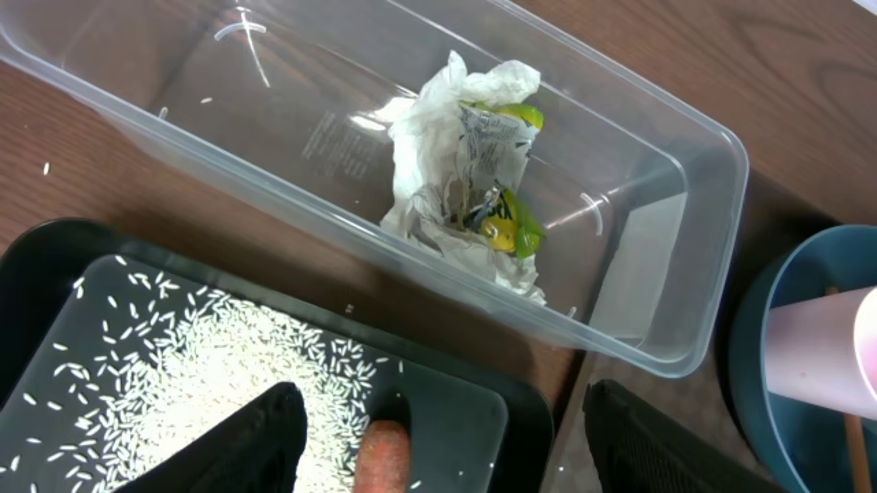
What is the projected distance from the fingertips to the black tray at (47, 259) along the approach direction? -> 0.116 m
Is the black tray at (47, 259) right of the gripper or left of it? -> left
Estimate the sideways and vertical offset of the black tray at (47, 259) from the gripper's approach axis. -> 0.189 m to the left; 0.026 m down
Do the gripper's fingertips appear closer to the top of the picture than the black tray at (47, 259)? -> no
